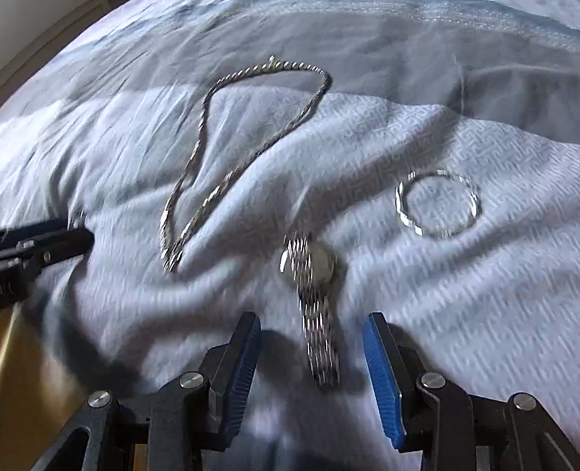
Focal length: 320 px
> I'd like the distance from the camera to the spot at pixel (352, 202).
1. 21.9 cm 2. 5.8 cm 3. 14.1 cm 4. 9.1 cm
3. 14.1 cm
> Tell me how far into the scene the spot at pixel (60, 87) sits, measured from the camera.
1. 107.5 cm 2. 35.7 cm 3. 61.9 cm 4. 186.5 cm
2. 35.7 cm
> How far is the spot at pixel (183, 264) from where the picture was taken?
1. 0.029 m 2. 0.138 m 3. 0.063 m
2. 0.138 m
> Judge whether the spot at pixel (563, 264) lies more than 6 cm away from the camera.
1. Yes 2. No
1. Yes
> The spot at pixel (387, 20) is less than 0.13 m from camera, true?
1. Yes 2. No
2. No
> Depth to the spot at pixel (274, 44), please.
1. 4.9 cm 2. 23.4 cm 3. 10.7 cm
2. 23.4 cm
